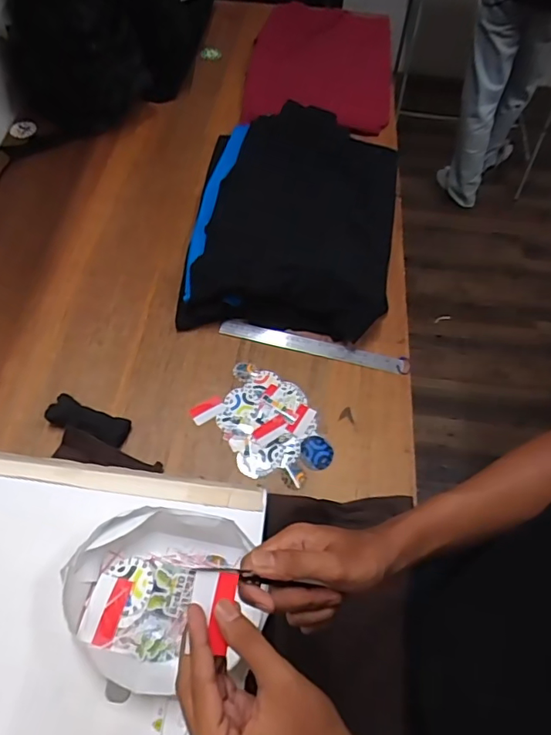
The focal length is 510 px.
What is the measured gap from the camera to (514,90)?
2015 mm

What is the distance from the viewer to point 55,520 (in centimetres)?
56.1

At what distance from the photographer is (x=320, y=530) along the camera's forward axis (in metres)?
0.41

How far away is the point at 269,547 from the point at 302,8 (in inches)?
61.13

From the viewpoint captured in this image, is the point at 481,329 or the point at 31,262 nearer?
the point at 31,262

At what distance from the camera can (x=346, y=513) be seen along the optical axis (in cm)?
73.6

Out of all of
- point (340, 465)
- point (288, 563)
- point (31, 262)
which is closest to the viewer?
point (288, 563)

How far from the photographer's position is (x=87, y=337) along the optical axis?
35.44 inches

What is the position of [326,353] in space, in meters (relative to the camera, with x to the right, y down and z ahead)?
(0.089, -0.024, 0.890)

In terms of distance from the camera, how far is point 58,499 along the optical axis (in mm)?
573

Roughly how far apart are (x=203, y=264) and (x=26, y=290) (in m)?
0.36

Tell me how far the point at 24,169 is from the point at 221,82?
1.704 feet

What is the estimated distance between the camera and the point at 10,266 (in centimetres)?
99.7

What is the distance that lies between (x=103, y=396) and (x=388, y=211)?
0.69 metres

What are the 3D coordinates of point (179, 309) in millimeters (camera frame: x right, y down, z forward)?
(-168, -102, 885)

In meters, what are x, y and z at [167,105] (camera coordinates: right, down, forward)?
(-0.261, -0.634, 1.223)

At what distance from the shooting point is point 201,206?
3.407 feet

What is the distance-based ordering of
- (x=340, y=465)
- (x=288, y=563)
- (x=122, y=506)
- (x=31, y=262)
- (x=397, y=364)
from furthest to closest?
1. (x=31, y=262)
2. (x=397, y=364)
3. (x=340, y=465)
4. (x=122, y=506)
5. (x=288, y=563)

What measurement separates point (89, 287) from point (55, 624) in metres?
0.62

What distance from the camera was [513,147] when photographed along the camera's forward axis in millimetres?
2460

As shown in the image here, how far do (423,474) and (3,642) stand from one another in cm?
132.0

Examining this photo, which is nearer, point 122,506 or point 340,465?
point 122,506

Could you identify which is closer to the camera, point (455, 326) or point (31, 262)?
point (31, 262)
